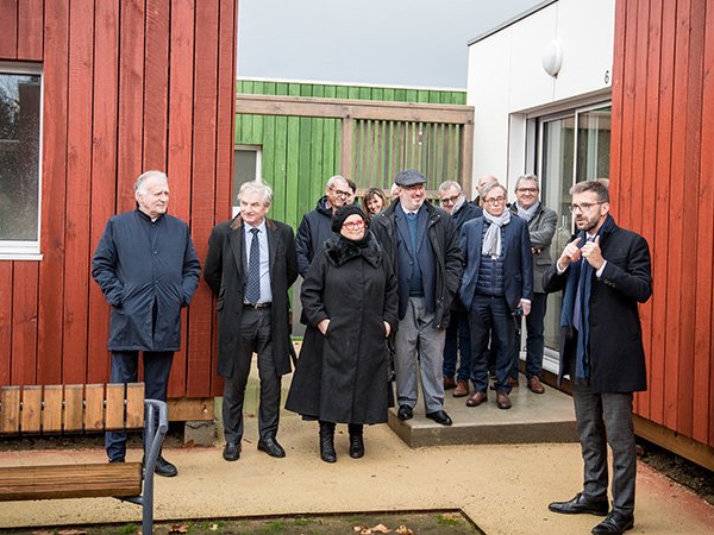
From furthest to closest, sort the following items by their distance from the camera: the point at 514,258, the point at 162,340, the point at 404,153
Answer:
the point at 404,153, the point at 514,258, the point at 162,340

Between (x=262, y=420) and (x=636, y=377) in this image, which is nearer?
(x=636, y=377)

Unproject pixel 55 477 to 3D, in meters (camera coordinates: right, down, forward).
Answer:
(-1.34, 0.93, 4.38)

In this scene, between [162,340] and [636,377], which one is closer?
[636,377]

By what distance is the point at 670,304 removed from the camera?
653 cm

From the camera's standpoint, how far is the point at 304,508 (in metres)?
5.67

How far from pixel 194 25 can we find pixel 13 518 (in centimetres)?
359

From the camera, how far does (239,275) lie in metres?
6.71

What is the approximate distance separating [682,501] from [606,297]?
5.37 ft

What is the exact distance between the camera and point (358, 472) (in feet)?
21.5

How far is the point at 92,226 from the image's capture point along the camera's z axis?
6.92 m

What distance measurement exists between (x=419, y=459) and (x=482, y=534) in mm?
1632

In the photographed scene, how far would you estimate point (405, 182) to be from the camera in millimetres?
7326

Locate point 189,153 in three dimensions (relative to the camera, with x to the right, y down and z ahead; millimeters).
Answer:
(-1193, -811, 7053)

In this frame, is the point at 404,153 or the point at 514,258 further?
the point at 404,153

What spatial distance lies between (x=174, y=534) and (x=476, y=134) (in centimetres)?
770

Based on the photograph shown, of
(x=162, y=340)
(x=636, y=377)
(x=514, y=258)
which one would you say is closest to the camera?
(x=636, y=377)

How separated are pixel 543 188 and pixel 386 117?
2.51 meters

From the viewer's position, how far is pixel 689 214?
20.7 feet

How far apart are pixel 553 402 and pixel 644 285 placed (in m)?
3.22

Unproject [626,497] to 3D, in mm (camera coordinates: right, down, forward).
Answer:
(1435, 1226, 5277)

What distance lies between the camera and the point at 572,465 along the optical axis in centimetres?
680

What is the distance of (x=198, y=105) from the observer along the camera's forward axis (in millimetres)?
7057
